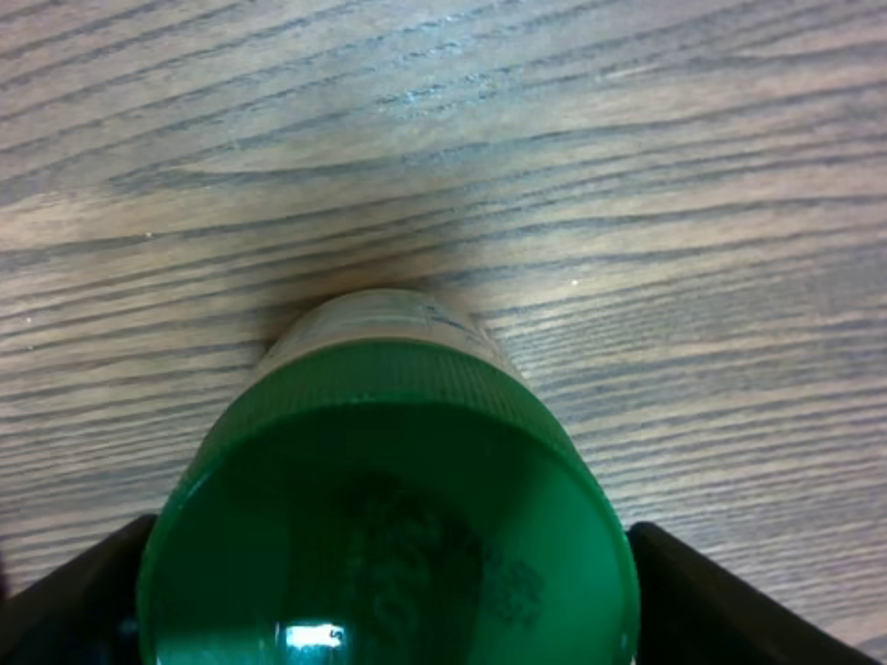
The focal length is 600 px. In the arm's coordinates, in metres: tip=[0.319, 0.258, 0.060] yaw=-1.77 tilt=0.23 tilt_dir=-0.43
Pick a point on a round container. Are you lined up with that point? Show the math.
Round container: pixel (390, 529)
Going straight down, the gripper lands at: (398, 550)
Offset right in the picture ≈ -0.002 m
Offset up in the picture ≈ 0.016 m
Picture right, in the arm's axes = (cos(yaw), sin(yaw)) = (cos(-1.77), sin(-1.77)) = (-0.198, -0.980)
Picture up, in the arm's axes = (-sin(yaw), cos(yaw)) = (0.980, -0.198)
Move = offset right · picture right + offset up · picture up = -0.002 · (-0.198, -0.980) + 0.016 · (0.980, -0.198) = (0.016, -0.001) m
New position = tip + move = (0.319, 0.258) + (0.016, -0.001) = (0.335, 0.257) m
Distance to move = √(0.016² + (-0.001)²) = 0.016 m
Lined up (within 0.02 m)? 0.016 < 0.02, so yes
